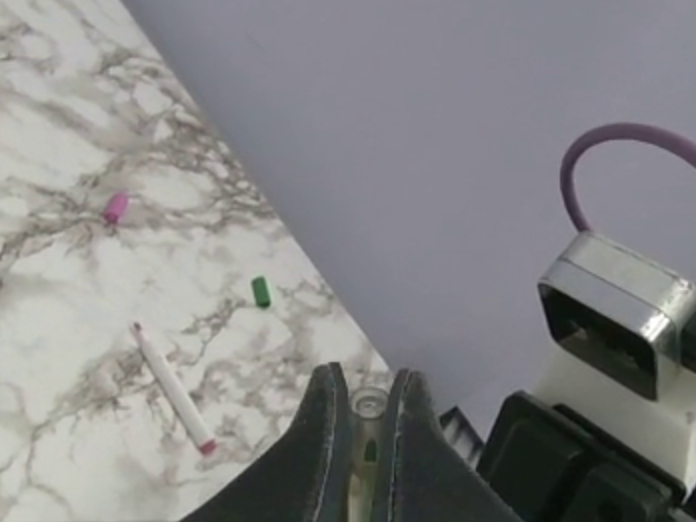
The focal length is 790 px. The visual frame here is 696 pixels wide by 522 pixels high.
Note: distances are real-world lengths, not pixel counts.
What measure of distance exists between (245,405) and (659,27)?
52.9cm

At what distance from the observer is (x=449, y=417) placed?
0.92 meters

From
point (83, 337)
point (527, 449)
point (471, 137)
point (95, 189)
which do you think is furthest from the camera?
point (471, 137)

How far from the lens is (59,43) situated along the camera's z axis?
0.75 meters

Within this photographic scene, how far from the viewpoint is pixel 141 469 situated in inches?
21.00

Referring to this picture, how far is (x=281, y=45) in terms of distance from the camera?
2.939ft

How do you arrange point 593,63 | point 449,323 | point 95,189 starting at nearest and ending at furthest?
point 95,189 → point 593,63 → point 449,323

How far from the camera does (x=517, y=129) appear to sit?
82.0cm

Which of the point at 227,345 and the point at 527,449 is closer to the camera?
the point at 527,449

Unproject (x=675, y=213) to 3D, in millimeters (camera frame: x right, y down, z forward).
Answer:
(336, -49, 782)

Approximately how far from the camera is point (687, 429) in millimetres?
225

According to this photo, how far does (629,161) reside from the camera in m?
0.79

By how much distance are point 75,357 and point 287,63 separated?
18.45 inches

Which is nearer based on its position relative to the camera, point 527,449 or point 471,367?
point 527,449

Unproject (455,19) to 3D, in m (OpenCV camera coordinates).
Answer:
(0.112, -0.252, 0.819)

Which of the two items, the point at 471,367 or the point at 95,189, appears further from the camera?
the point at 471,367

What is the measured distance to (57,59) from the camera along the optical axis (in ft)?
2.41

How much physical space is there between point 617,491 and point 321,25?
0.74 m

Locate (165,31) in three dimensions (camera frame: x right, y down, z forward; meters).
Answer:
(-0.213, -0.268, 0.945)

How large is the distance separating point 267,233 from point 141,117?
6.65 inches

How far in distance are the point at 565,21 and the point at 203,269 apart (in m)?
0.43

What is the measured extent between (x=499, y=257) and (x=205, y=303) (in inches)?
13.24

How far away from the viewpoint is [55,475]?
1.581 ft
